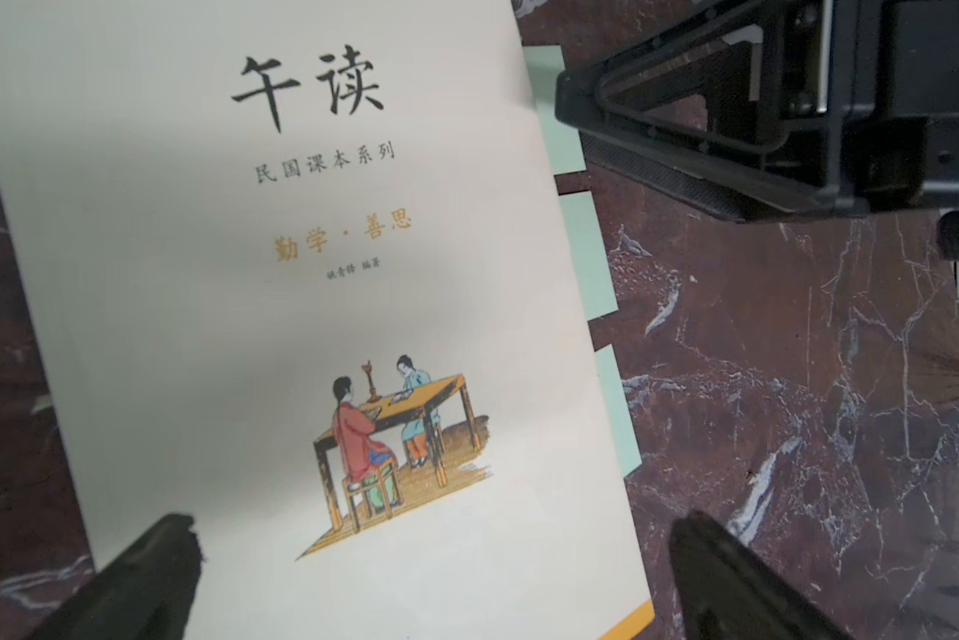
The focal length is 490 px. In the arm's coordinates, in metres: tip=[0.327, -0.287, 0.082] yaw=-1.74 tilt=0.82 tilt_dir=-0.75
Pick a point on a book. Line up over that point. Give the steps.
Book: pixel (251, 75)
Where the gripper would land: (323, 465)
Offset right in the image ≈ -0.029 m
Offset up in the image ≈ 0.112 m
Image right, in the arm's axes = (cos(yaw), sin(yaw)) = (cos(-1.74), sin(-1.74)) = (-0.168, -0.986)
Image up, in the arm's axes = (-sin(yaw), cos(yaw)) = (0.986, -0.168)
Move = offset right × image right + offset up × image up = -0.029 × (-0.168, -0.986) + 0.112 × (0.986, -0.168) = (0.115, 0.010) m
Goal = tip + move = (0.327, -0.287) + (0.115, 0.010) = (0.442, -0.277) m
Distance to move = √(0.115² + 0.010²) = 0.115 m
Lined up to begin with (within 0.02 m)? 0.115 ≥ 0.02, so no
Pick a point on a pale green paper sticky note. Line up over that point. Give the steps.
Pale green paper sticky note: pixel (545, 57)
Where the gripper would land: (323, 465)
Offset right in the image ≈ 0.094 m
Offset up in the image ≈ 0.153 m
Image right, in the arm's axes = (cos(yaw), sin(yaw)) = (cos(-1.74), sin(-1.74)) = (-0.168, -0.986)
Image up, in the arm's axes = (-sin(yaw), cos(yaw)) = (0.986, -0.168)
Move = offset right × image right + offset up × image up = 0.094 × (-0.168, -0.986) + 0.153 × (0.986, -0.168) = (0.135, -0.118) m
Goal = tip + move = (0.327, -0.287) + (0.135, -0.118) = (0.462, -0.405) m
Distance to move = √(0.135² + (-0.118)²) = 0.179 m
Lined up to begin with (within 0.02 m)? 0.179 ≥ 0.02, so no
